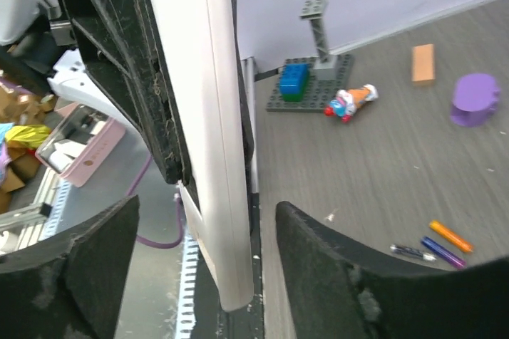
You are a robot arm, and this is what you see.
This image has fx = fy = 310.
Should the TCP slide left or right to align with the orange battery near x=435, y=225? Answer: Right.
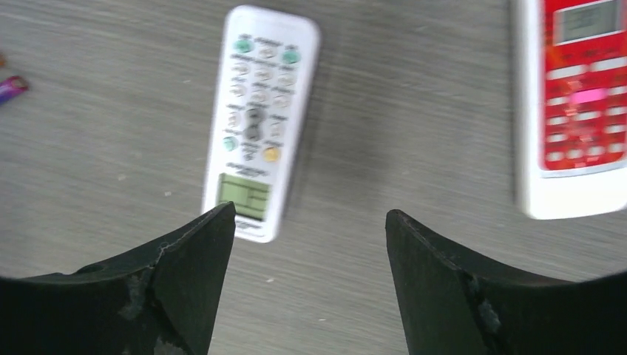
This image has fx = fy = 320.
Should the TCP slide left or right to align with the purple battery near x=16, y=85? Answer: Left.
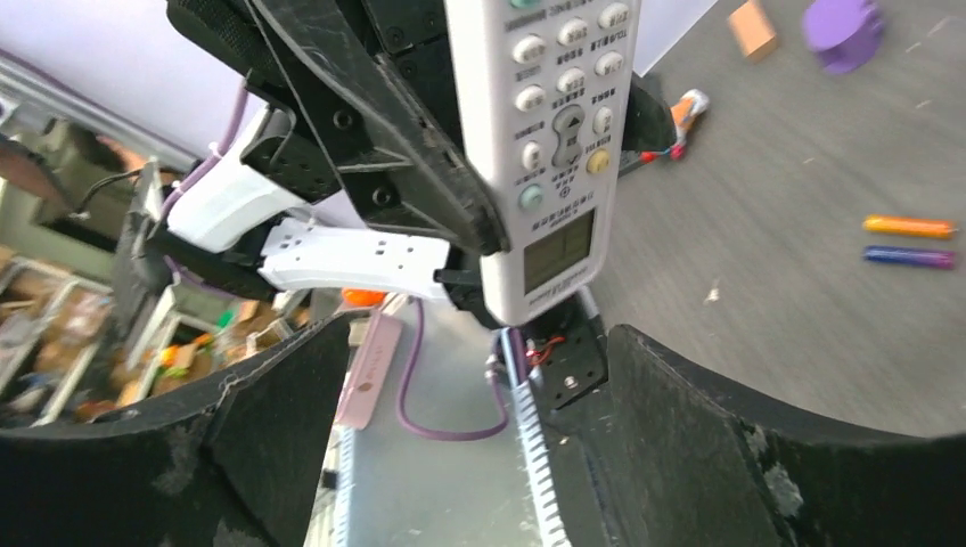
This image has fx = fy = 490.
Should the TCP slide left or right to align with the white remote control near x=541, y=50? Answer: Right.
